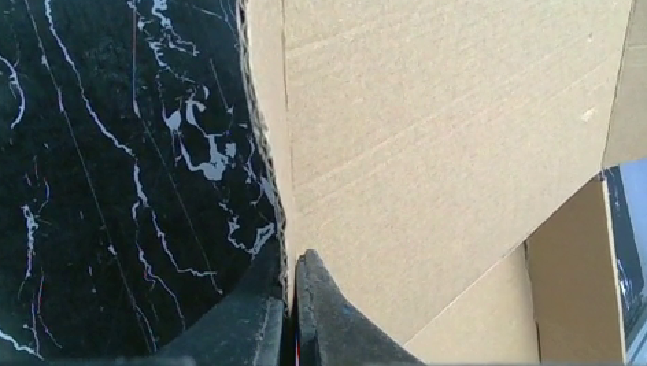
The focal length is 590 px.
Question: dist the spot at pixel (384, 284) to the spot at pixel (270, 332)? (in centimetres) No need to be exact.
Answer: 11

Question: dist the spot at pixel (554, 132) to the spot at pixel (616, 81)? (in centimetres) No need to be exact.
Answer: 7

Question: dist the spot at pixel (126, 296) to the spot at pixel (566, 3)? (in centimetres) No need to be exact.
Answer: 22

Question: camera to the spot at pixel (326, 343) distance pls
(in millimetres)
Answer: 85

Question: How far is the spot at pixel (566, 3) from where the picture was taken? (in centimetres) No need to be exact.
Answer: 25

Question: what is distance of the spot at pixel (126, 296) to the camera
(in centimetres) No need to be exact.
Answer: 25

